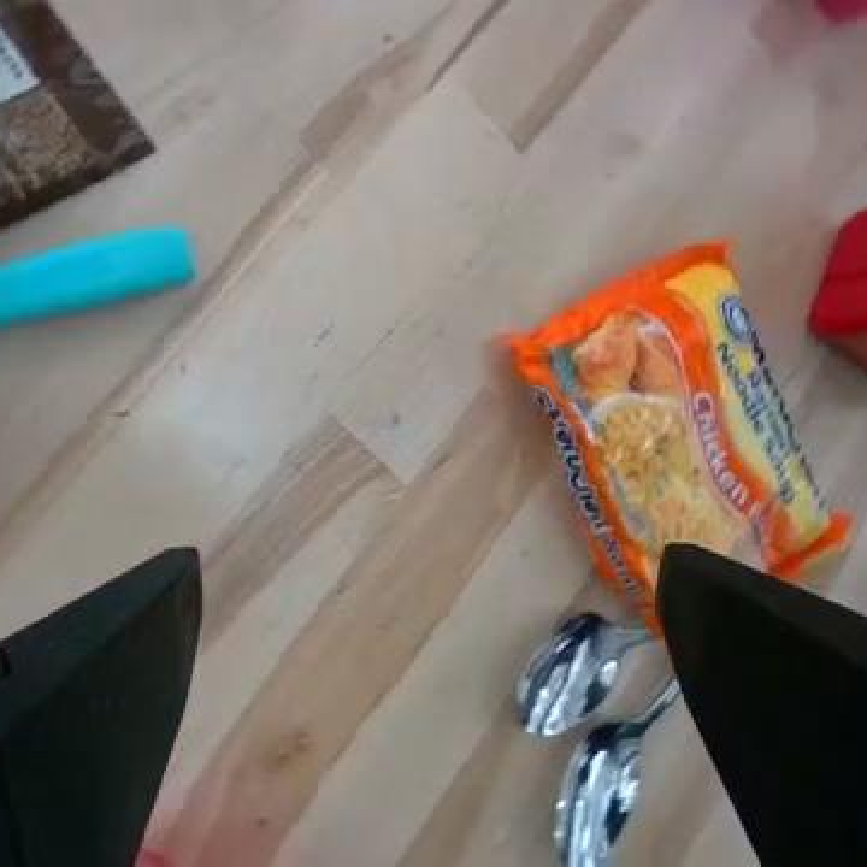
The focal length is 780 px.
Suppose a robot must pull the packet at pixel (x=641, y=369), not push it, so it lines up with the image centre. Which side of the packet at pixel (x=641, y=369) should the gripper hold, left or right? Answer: left
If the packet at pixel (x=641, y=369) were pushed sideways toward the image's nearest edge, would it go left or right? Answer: right
